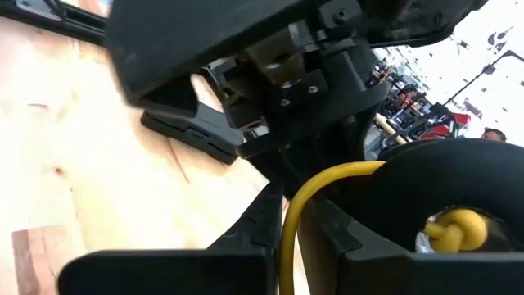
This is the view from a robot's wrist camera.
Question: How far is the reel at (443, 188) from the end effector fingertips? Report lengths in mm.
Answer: roughly 56 millimetres

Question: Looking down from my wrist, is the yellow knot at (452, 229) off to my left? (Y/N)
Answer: N

